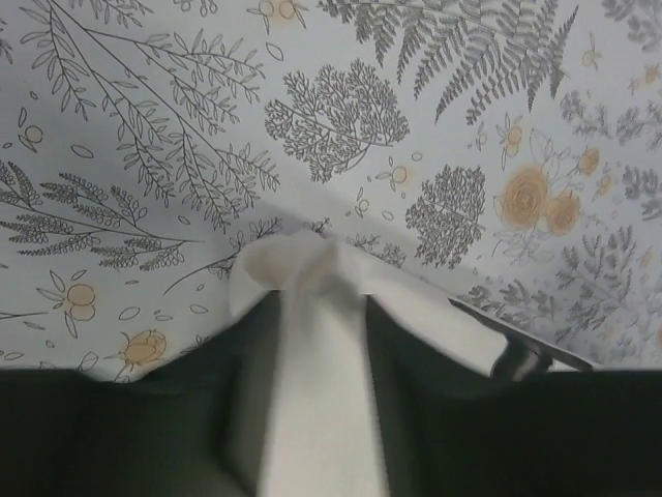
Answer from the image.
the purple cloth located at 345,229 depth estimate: not in the image
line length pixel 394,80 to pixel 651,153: 22.4 centimeters
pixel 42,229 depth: 16.2 centimeters
